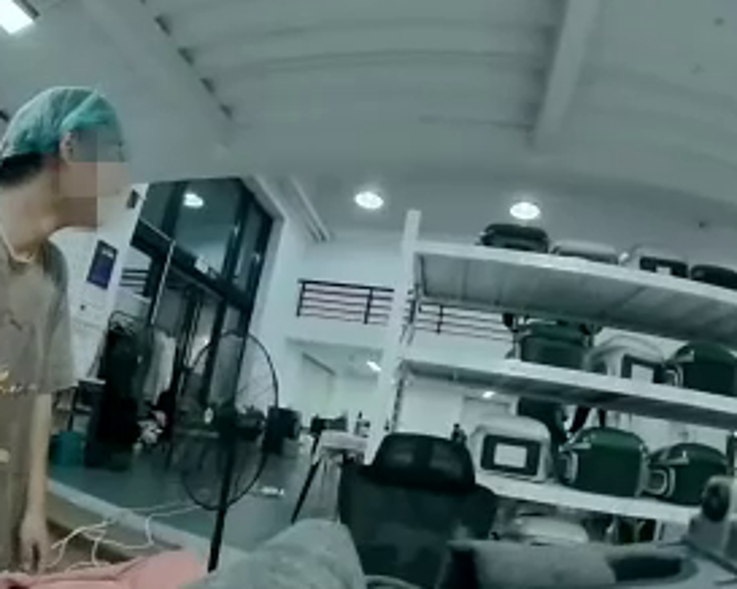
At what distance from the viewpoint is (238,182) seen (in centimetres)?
708.0

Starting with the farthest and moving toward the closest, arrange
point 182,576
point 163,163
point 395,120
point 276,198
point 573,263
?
point 276,198 > point 163,163 > point 395,120 > point 573,263 > point 182,576

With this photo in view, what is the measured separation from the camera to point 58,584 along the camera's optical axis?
0.404 metres

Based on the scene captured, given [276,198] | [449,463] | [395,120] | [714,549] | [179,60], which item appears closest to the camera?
[714,549]

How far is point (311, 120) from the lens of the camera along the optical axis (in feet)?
8.679

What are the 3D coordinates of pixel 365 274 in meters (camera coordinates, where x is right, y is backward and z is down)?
(-0.053, -8.246, -0.414)

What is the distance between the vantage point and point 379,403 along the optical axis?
1478 mm

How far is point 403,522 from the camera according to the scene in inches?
46.84

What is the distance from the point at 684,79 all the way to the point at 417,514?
2.356 m

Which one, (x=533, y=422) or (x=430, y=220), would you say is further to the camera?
(x=430, y=220)

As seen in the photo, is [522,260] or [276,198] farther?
[276,198]

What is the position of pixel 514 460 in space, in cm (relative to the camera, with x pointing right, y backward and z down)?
(60.1, -150.3, 65.4)

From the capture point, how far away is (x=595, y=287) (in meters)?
1.624

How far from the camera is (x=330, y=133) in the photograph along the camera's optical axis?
101.21 inches

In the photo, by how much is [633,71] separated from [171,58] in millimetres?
2380

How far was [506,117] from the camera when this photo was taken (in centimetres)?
234.3

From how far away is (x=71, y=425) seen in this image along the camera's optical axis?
344.6 centimetres

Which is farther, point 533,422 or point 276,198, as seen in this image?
point 276,198

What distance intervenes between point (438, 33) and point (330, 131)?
3.026ft

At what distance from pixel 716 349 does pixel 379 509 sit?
64.16 inches

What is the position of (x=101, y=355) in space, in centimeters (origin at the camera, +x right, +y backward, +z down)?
(-289.5, -389.8, 55.4)

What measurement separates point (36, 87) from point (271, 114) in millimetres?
1713

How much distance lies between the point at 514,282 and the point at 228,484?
1.583m
